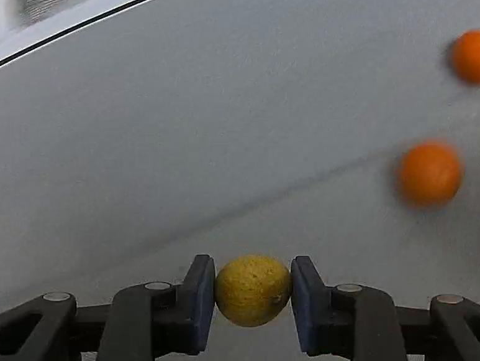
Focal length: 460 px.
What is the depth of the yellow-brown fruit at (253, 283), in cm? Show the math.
Actual size ≈ 2.2 cm
Opposite edges: (253, 254), (253, 327)
Size in the image = 327 − 254 = 73 px
Depth = focal length × actual size / size in the image = 460 × 2.2 / 73 = 13.9 cm
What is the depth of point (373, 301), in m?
0.100
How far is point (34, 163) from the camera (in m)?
0.301
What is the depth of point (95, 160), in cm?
29.6
